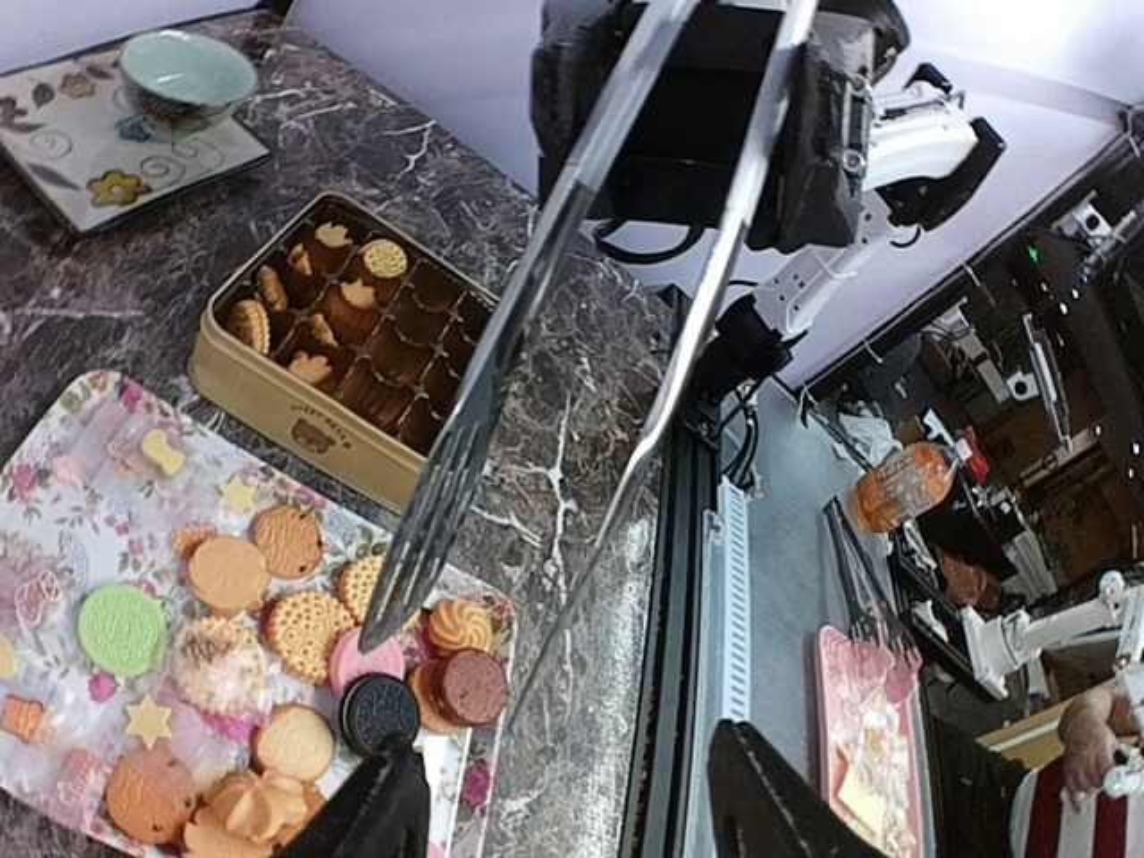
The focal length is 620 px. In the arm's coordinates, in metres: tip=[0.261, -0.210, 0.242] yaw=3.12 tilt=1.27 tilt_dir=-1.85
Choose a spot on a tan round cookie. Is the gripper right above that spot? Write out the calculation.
Tan round cookie: at (288, 535)
Where the gripper would land: (283, 814)
Offset right in the image ≈ -0.021 m
Offset up in the image ≈ 0.147 m
Image right, in the arm's axes = (cos(yaw), sin(yaw)) = (cos(3.12), sin(3.12)) = (-1.000, 0.022)
Image up, in the arm's axes = (-sin(yaw), cos(yaw)) = (-0.022, -1.000)
Move = offset right × image right + offset up × image up = -0.021 × (-1.000, 0.022) + 0.147 × (-0.022, -1.000) = (0.018, -0.147) m
Target = tip + move = (0.261, -0.210) + (0.018, -0.147) = (0.279, -0.357) m
Length of the move = √(0.018² + (-0.147)²) = 0.148 m
Lined up (within 0.02 m)? 0.148 ≥ 0.02, so no
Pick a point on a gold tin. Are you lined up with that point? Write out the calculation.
Gold tin: at (363, 424)
Where the gripper would land: (283, 814)
Offset right in the image ≈ -0.007 m (as if seen from straight overhead; perspective puts the point's pixel right of the landing spot)
Offset up in the image ≈ 0.201 m
Image right, in the arm's axes = (cos(yaw), sin(yaw)) = (cos(3.12), sin(3.12)) = (-1.000, 0.022)
Image up, in the arm's axes = (-sin(yaw), cos(yaw)) = (-0.022, -1.000)
Move = offset right × image right + offset up × image up = -0.007 × (-1.000, 0.022) + 0.201 × (-0.022, -1.000) = (0.003, -0.201) m
Target = tip + move = (0.261, -0.210) + (0.003, -0.201) = (0.264, -0.411) m
Length of the move = √(0.003² + (-0.201)²) = 0.201 m
Lined up (within 0.02 m)? 0.201 ≥ 0.02, so no
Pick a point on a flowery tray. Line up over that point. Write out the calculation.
Flowery tray: at (84, 526)
Where the gripper would land: (283, 814)
Offset right in the image ≈ -0.125 m
Offset up in the image ≈ 0.105 m
Image right, in the arm's axes = (cos(yaw), sin(yaw)) = (cos(3.12), sin(3.12)) = (-1.000, 0.022)
Image up, in the arm's axes = (-sin(yaw), cos(yaw)) = (-0.022, -1.000)
Move = offset right × image right + offset up × image up = -0.125 × (-1.000, 0.022) + 0.105 × (-0.022, -1.000) = (0.123, -0.108) m
Target = tip + move = (0.261, -0.210) + (0.123, -0.108) = (0.384, -0.318) m
Length of the move = √(0.123² + (-0.108)²) = 0.164 m
Lined up before the move (within 0.02 m)? 0.164 ≥ 0.02, so no
